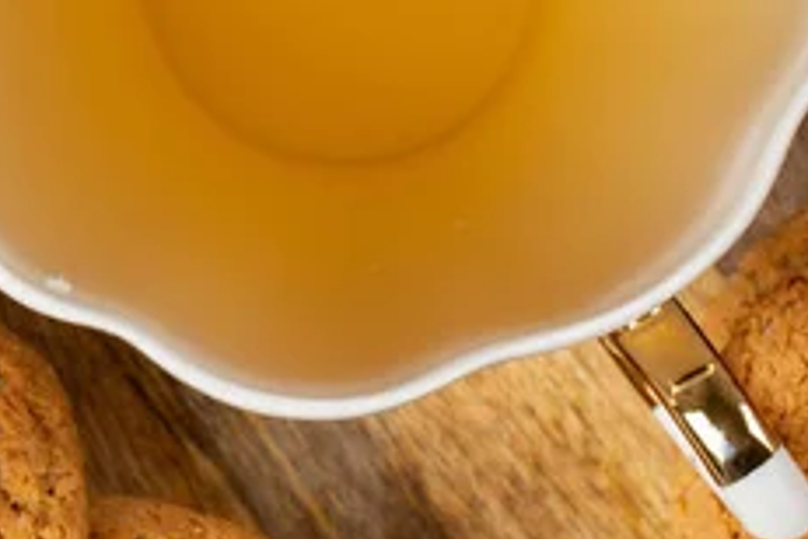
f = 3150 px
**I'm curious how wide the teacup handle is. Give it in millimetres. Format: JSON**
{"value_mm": 7}

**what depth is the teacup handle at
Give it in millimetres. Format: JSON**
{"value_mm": 286}

